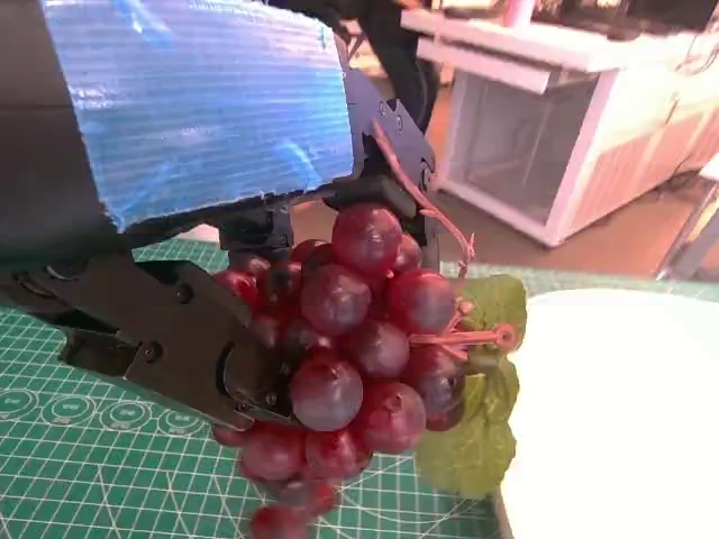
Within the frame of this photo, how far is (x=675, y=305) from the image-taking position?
28.6 centimetres

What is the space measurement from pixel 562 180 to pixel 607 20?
21.96 inches

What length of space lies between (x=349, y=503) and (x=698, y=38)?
2082 mm

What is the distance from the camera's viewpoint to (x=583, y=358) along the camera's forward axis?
0.292 meters

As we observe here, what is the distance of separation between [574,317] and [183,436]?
249 millimetres

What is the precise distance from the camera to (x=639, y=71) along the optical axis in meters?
1.434

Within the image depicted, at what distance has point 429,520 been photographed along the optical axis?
0.700 feet

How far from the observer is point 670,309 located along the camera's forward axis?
0.943 feet

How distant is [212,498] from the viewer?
0.213 m

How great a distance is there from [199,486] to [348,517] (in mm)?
75

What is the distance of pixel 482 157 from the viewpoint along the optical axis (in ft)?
6.244

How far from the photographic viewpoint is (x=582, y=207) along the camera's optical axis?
1.734 m

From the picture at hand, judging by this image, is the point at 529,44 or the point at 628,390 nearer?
the point at 628,390

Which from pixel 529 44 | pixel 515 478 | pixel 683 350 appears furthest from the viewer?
pixel 529 44

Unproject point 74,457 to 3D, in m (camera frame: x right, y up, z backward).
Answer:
(-0.145, -0.095, -0.223)

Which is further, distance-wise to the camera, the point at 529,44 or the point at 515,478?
the point at 529,44

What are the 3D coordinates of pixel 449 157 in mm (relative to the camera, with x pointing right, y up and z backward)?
(404, 503, -1932)
